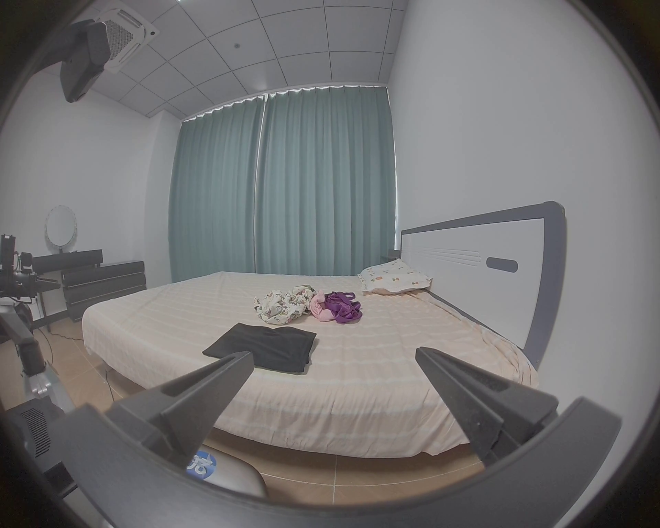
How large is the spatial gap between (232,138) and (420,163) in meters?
2.409

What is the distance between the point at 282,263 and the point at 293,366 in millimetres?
1800

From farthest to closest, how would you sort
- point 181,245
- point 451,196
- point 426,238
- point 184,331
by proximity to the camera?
point 181,245
point 426,238
point 451,196
point 184,331

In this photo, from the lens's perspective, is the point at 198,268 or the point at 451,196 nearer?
the point at 451,196

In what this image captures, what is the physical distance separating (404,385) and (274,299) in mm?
567

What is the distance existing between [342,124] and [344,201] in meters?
1.025

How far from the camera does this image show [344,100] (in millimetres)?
1819

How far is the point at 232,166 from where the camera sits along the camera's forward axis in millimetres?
2030

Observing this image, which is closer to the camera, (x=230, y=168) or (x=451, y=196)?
(x=451, y=196)

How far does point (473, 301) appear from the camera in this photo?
619 millimetres

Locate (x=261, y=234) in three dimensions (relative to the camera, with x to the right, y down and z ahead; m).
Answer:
(-0.850, -0.363, 2.115)

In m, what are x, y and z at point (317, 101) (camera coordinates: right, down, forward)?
(-0.158, -2.157, 1.847)

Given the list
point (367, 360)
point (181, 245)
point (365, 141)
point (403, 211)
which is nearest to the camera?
point (367, 360)

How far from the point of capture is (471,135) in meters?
0.561

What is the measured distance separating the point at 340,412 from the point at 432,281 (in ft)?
3.116

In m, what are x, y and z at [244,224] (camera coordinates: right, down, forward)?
(-1.086, -0.508, 2.110)

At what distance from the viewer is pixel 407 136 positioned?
137.4cm

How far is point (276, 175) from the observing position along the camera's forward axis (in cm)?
201.1

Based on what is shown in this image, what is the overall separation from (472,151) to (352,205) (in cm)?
147.0

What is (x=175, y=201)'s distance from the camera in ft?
7.029

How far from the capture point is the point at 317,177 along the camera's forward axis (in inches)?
77.97

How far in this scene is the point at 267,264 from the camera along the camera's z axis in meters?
2.149
